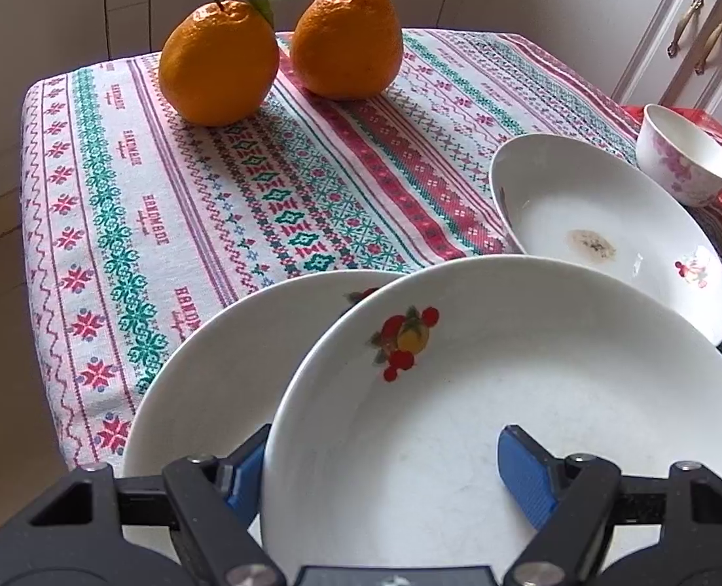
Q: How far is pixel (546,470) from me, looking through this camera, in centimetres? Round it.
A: It's 11 centimetres away.
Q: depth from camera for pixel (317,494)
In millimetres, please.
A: That's 137 millimetres.
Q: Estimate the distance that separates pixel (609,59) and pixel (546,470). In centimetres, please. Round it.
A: Best guess: 100 centimetres.
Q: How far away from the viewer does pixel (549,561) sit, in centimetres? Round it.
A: The camera is 6 centimetres from pixel (549,561).
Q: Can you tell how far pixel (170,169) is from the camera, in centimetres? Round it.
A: Roughly 27 centimetres from the viewpoint.
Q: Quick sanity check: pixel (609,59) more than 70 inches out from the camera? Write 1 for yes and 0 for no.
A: 0
